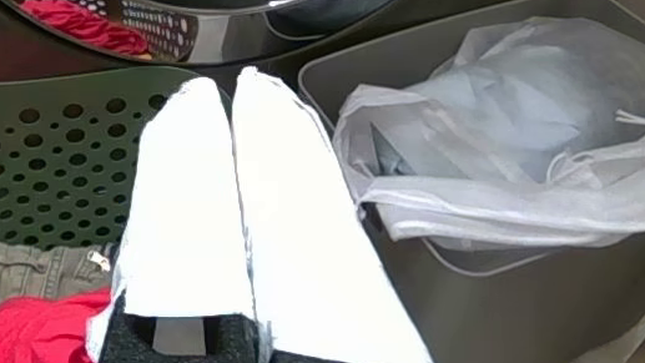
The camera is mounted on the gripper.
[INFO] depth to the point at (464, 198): 657 mm
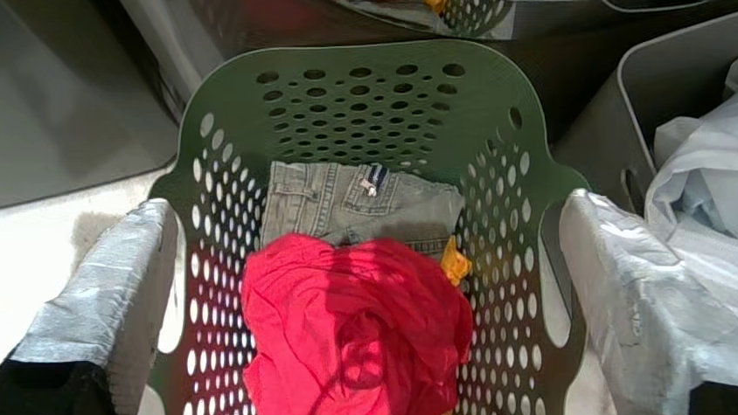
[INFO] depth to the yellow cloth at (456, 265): 625 mm
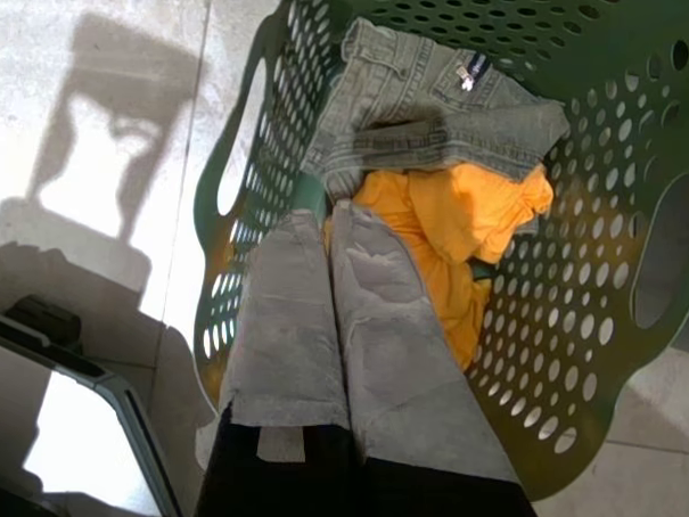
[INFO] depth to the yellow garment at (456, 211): 683 mm
